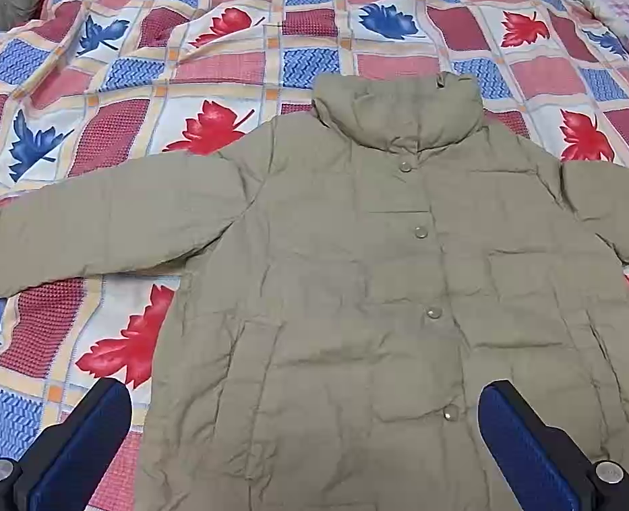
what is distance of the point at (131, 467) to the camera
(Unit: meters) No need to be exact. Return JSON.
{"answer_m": 0.35}
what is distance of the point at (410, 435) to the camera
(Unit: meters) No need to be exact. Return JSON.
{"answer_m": 0.34}
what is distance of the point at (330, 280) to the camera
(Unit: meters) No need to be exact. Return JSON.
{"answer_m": 0.43}
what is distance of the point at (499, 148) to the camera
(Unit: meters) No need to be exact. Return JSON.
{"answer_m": 0.53}
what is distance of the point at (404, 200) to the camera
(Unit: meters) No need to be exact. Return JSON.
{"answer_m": 0.50}
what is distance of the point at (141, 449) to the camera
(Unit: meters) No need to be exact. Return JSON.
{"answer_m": 0.34}
